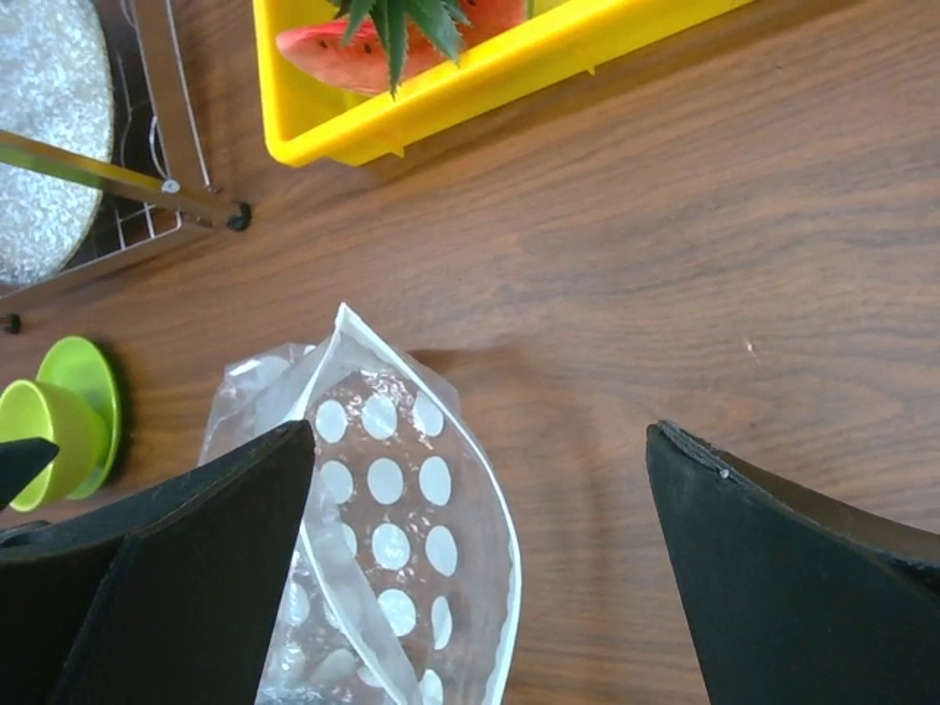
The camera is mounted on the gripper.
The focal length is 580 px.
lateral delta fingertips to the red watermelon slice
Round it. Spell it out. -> left: seven centimetres
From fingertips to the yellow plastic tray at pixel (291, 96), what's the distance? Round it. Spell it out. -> twenty-nine centimetres
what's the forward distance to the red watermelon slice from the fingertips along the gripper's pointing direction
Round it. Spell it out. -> twenty-five centimetres
